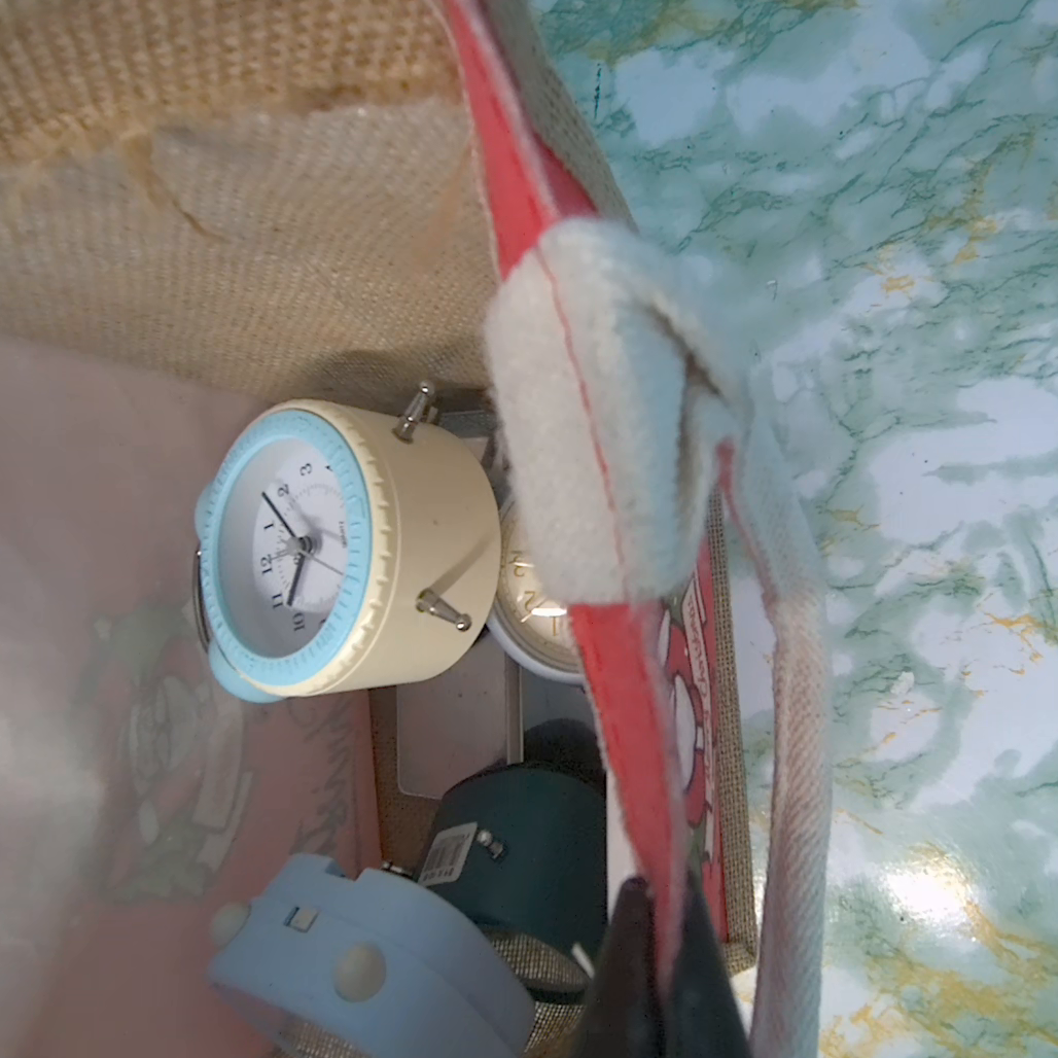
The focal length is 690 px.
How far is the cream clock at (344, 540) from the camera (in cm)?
18.0
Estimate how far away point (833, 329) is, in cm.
30.0
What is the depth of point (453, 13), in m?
0.072
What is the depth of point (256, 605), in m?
0.205
